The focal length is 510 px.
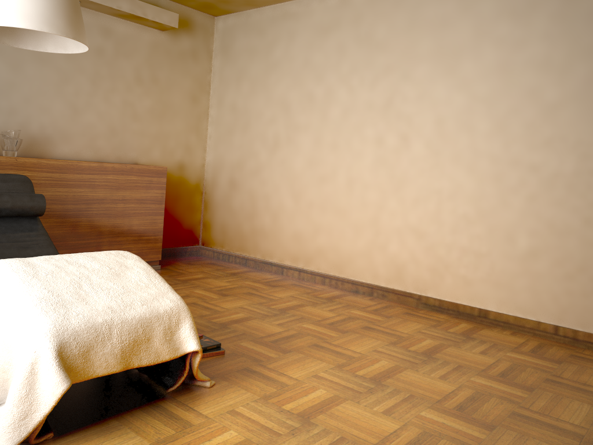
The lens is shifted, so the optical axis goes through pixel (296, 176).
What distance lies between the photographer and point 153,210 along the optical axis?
4.35 m

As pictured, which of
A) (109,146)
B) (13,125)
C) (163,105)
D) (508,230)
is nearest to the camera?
(508,230)

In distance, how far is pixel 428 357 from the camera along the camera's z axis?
2.69 m

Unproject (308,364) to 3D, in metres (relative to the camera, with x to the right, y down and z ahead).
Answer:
(0.06, 0.91, 2.48)

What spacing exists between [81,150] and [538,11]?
3.61 m

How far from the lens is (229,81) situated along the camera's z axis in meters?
5.14

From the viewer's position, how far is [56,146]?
414 cm

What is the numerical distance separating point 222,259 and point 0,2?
3.46m

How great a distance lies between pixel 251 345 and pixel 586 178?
2.19m

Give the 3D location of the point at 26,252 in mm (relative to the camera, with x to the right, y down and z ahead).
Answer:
(-1411, 399, 2671)

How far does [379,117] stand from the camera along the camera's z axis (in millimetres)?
4003

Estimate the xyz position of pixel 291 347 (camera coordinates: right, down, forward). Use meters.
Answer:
(-0.03, 0.90, 2.71)

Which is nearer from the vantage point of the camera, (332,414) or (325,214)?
(332,414)

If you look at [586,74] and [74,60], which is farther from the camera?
[74,60]

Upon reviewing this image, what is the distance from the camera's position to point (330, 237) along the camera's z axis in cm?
426

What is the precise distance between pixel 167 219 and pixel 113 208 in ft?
3.17

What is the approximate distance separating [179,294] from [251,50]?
8.08ft

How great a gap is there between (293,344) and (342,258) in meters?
1.50

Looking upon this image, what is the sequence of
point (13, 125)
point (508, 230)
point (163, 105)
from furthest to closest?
point (163, 105) → point (13, 125) → point (508, 230)

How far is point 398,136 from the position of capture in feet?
12.8

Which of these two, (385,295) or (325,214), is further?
(325,214)

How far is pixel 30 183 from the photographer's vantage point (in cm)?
303

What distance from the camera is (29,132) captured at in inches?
156
